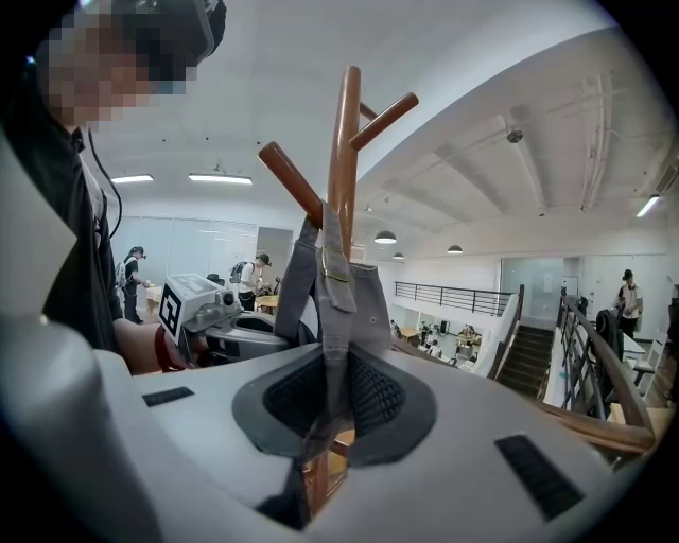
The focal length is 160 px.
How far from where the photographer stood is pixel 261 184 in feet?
11.229

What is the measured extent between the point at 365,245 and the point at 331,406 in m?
6.471

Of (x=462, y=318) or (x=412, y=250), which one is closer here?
(x=462, y=318)

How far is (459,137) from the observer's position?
0.639 m

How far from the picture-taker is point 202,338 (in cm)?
14.1

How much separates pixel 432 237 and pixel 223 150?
700.6 cm

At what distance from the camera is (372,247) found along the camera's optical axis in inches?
255.88

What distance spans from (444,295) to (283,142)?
6854 millimetres

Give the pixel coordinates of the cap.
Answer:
(355, 302)

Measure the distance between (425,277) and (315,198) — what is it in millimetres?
7129

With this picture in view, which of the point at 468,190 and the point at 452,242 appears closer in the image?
the point at 468,190

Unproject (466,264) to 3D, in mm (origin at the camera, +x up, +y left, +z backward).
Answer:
(132, -4425, -4833)

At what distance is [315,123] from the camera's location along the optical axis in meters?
2.052

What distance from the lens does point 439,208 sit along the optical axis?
4.211 metres

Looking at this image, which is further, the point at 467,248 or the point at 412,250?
the point at 412,250

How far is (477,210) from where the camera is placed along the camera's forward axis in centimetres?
387.7

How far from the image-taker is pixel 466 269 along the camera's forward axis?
15.846 feet

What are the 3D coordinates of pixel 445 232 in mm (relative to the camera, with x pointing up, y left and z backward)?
(1336, -3906, -5344)
